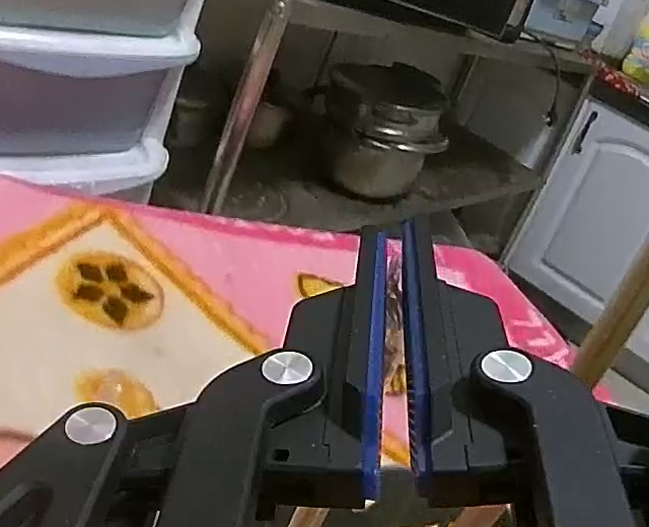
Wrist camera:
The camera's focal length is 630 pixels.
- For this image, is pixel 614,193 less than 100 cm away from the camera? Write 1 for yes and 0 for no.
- 0
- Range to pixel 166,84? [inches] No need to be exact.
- It's roughly 29 in from the lens.
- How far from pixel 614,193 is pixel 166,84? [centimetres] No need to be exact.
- That's roughly 130 cm.
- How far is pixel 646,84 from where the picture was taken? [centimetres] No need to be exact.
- Approximately 183 cm.
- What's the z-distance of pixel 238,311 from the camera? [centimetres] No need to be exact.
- 54 cm, roughly.
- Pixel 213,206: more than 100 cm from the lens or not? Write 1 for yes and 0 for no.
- 0
